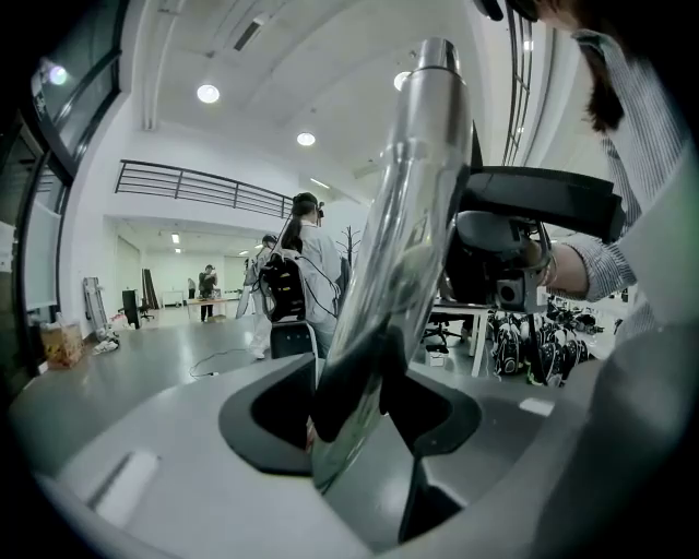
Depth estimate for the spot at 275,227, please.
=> Roughly 469.1 centimeters.
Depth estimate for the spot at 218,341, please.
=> Roughly 219.5 centimeters.
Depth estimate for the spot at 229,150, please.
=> Roughly 338.5 centimeters.
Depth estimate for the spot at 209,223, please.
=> Roughly 321.0 centimeters.
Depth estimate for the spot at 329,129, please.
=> Roughly 417.3 centimeters.
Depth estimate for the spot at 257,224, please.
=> Roughly 420.6 centimeters.
